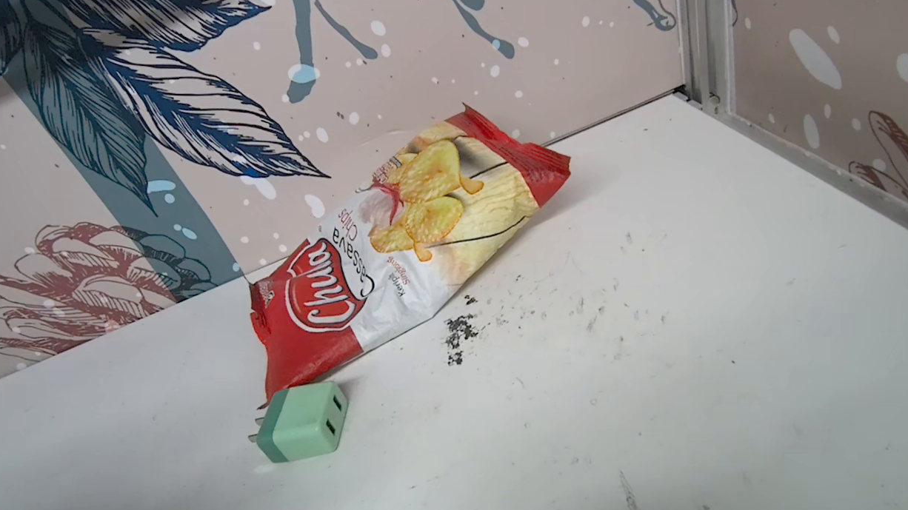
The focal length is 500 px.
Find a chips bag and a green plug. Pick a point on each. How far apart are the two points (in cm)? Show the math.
Chips bag: pixel (389, 257), depth ~ 39.1 cm
Green plug: pixel (301, 429), depth ~ 30.9 cm
Difference across the image ~ 11.1 cm
Depth difference = 39.1 - 30.9 = 8.2 cm
Distance = sqrt(difference across the image**2 + depth difference**2) = sqrt(11.1**2 + 8.2**2) = 13.8 cm
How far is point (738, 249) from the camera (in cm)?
33.6
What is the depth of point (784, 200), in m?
0.356
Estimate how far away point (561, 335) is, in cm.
33.1
